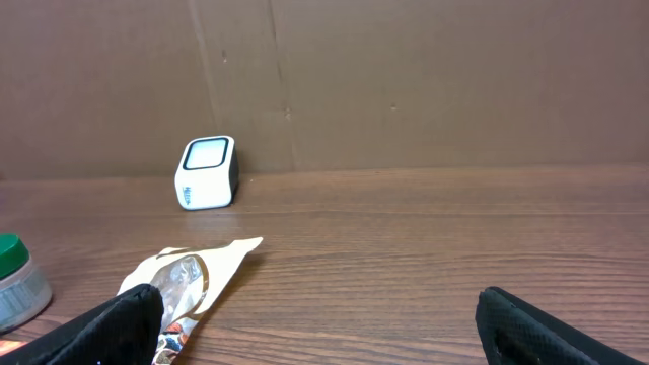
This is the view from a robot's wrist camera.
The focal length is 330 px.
Is the packet at [190, 273] positioned less than 20 cm from the arm's fingertips?
Answer:
Nope
